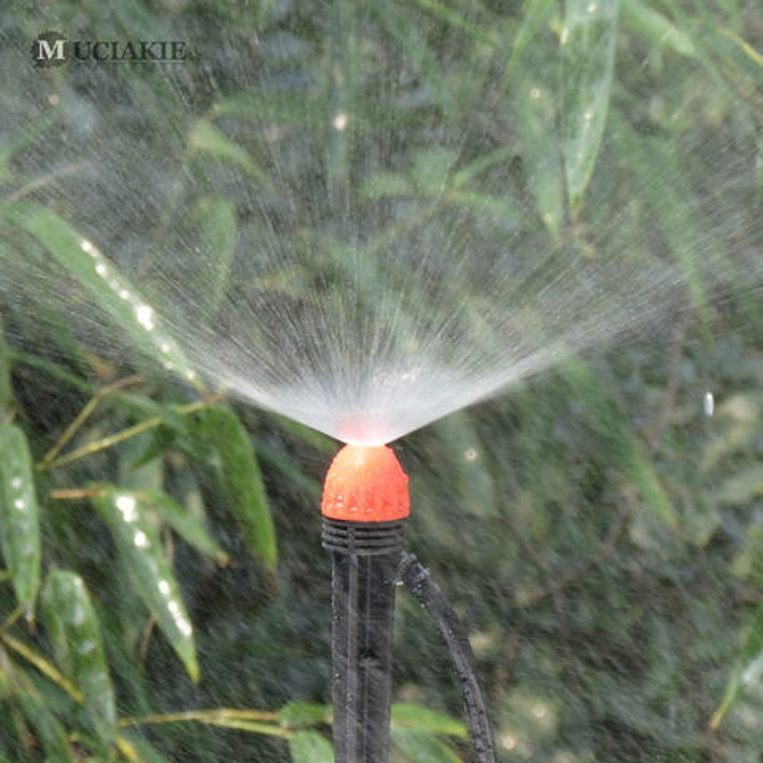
Q: farther from camera: the orange sprinkler nozzle or the narrow pointed leaf near (150, 569)?
A: the narrow pointed leaf
Q: Tell me how wide the orange sprinkler nozzle is.
A: 0.8 in
Q: If you stretched a string from the orange sprinkler nozzle near (366, 485) straight to the narrow pointed leaf near (150, 569), how long would it be?
A: 4.7 in
Q: Quick check: width of the narrow pointed leaf near (150, 569)?
A: 0.4 in
Q: Looking at this picture, how long is the narrow pointed leaf near (150, 569)?
A: 2.5 in
